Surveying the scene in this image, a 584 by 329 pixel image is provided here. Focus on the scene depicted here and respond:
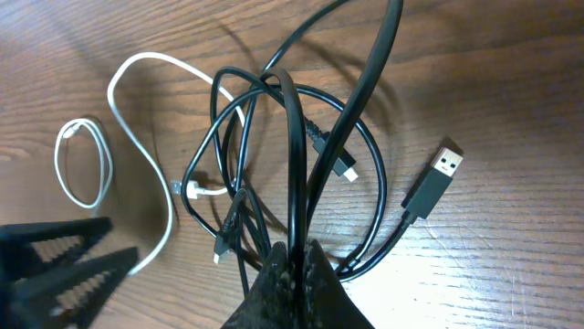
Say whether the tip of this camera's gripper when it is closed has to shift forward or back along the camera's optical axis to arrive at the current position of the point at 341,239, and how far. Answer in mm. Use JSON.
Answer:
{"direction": "forward", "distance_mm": 98}

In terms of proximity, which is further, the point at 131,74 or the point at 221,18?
the point at 131,74

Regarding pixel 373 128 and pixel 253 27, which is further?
pixel 253 27

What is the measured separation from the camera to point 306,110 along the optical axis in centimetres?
20.2

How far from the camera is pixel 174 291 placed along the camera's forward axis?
0.268 meters

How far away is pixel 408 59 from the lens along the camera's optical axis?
0.559ft

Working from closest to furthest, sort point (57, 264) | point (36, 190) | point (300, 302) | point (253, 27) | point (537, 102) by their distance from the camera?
point (300, 302) < point (537, 102) < point (253, 27) < point (57, 264) < point (36, 190)

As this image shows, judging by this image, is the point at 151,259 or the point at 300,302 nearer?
the point at 300,302

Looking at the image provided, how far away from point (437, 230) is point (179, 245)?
0.685 feet

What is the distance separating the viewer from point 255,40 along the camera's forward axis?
21.9 cm

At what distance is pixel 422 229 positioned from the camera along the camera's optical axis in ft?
0.558

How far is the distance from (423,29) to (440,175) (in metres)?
0.083

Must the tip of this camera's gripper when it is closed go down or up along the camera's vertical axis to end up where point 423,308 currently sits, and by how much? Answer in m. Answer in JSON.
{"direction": "down", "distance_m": 0.049}

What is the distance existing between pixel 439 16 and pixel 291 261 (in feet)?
0.522

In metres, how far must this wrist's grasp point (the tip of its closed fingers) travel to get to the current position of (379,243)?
0.104

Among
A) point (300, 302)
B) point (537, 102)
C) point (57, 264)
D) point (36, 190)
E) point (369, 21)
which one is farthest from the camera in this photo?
point (36, 190)

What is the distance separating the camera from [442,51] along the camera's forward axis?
16.2cm

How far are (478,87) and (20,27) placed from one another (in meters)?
0.532

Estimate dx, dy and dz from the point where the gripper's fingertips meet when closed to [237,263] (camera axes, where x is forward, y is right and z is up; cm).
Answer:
(13.8, -4.0, -4.4)

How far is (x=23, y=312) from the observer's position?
18.8 cm

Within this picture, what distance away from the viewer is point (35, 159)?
0.383 m

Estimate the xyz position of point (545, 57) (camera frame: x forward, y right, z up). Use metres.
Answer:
(0.142, 0.124, 0.051)

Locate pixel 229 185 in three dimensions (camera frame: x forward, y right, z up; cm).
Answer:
(22.7, -4.6, -1.7)

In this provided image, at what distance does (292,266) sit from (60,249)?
0.888 feet

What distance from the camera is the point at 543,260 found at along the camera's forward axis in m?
0.145

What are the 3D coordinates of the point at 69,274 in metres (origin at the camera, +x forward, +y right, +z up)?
(0.207, -0.155, -0.079)

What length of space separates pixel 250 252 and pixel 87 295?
0.128 meters
